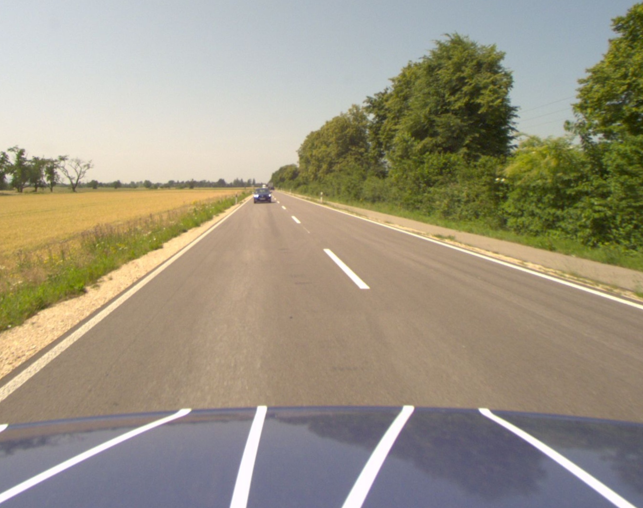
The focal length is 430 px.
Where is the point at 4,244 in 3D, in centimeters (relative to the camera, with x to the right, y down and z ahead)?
(-1253, -31, 1560)

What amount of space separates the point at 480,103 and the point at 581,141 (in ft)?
54.0

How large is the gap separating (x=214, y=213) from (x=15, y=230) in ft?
36.1

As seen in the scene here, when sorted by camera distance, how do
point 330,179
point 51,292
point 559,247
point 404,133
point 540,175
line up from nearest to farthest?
point 51,292 → point 559,247 → point 540,175 → point 404,133 → point 330,179

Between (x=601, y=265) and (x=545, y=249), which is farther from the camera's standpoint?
(x=545, y=249)

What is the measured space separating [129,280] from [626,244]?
1254cm

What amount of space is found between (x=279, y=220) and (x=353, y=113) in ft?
157

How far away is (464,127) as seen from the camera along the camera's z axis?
1181 inches

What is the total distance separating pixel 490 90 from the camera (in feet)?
91.4

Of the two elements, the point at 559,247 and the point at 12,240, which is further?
the point at 12,240

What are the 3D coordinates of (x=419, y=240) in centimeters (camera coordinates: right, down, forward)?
(286, -47, 1387)

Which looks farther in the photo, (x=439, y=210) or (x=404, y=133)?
(x=404, y=133)

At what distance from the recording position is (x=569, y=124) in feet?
43.7

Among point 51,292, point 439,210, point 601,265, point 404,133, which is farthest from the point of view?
point 404,133

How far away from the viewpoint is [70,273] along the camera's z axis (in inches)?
296

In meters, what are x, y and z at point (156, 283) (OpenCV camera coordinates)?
(-2.99, 0.52, 7.57)

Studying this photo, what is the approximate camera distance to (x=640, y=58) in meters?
14.5

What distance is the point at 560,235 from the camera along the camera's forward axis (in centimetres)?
1492

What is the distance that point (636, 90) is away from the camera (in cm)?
1366

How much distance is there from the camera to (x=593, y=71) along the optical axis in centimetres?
1412

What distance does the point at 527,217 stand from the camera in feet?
53.2

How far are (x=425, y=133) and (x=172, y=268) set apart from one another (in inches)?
1024

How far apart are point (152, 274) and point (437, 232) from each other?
12949 millimetres
